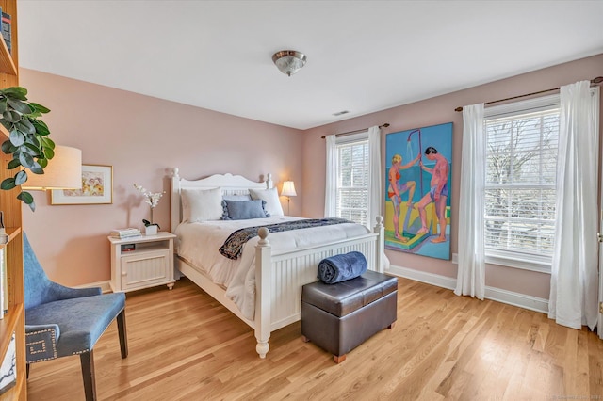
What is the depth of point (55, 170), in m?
1.763
